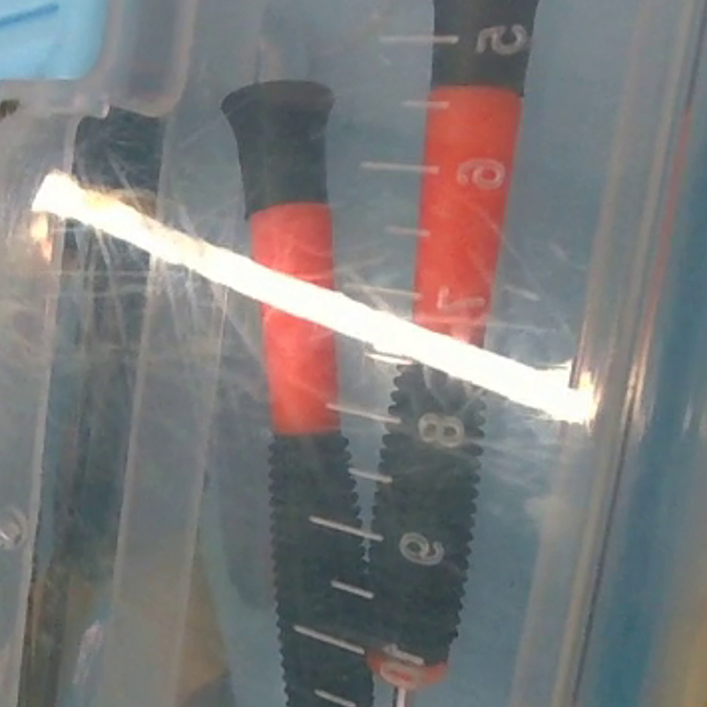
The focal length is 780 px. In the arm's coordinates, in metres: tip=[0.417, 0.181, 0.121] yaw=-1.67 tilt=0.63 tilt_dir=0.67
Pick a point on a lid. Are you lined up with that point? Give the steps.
Lid: at (130, 385)
Where the gripper would land, going straight down: (350, 608)
Gap right in the image ≈ -0.035 m
Gap up in the image ≈ 0.032 m
Image right, in the arm's axes = (cos(yaw), sin(yaw)) = (cos(-1.67), sin(-1.67)) = (-0.099, -0.995)
Image up, in the arm's axes = (-sin(yaw), cos(yaw)) = (0.995, -0.099)
Move = gap right · image right + gap up · image up = -0.035 · (-0.099, -0.995) + 0.032 · (0.995, -0.099) = (0.035, 0.032) m
New position = tip + move = (0.417, 0.181) + (0.035, 0.032) = (0.452, 0.213) m
Length of the move = √(0.035² + 0.032²) = 0.047 m
Lined up (within 0.02 m)? 0.047 ≥ 0.02, so no
